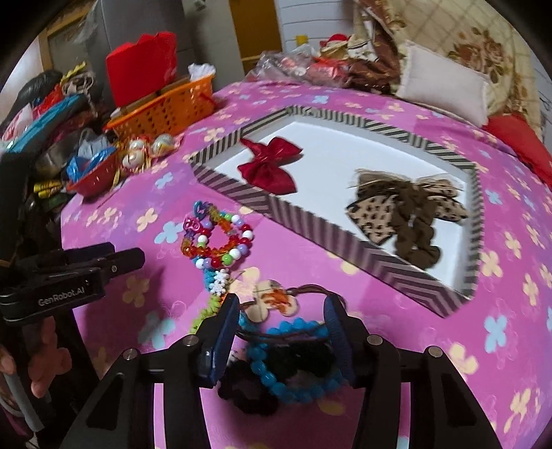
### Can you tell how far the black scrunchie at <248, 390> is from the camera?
Around 111 mm

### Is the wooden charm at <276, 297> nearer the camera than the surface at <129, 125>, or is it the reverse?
The wooden charm at <276, 297>

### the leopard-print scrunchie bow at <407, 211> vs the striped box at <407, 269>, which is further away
The leopard-print scrunchie bow

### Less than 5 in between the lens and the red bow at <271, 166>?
No

